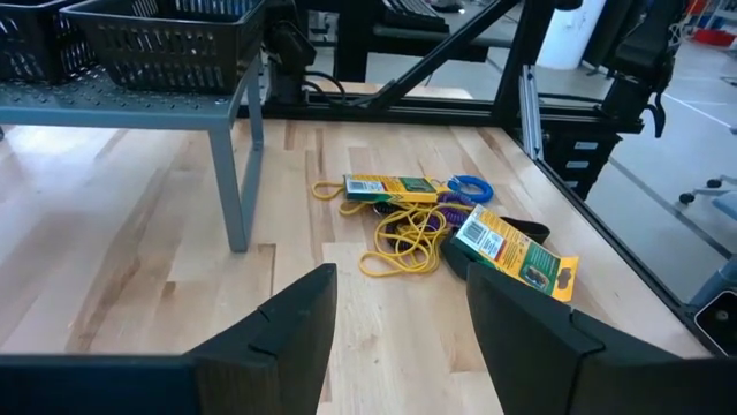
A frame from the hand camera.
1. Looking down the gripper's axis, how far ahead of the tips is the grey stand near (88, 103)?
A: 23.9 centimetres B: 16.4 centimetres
B
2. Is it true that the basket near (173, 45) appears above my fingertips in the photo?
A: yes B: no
A
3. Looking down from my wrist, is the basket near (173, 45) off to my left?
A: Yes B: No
A
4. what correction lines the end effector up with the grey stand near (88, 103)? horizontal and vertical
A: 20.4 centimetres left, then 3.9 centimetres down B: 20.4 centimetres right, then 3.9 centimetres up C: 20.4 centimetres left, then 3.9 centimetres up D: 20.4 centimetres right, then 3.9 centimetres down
C
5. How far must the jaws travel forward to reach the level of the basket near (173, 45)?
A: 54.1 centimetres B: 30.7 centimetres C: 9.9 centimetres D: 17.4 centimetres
D
